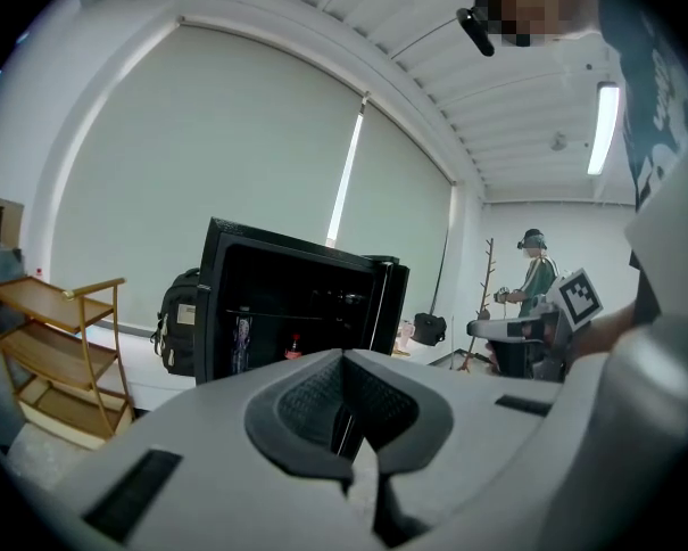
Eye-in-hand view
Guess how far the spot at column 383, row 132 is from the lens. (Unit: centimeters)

Estimated at 129.3cm.

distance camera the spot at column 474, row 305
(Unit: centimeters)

Its depth is about 257.3cm.

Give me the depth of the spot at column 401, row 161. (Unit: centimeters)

Roughly 146.8cm from the viewpoint.

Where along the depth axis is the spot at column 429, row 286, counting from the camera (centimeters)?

Estimated at 205.8cm.

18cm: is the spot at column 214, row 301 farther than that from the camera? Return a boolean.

True

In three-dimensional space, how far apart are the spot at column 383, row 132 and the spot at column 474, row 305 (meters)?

Just about 2.968m.

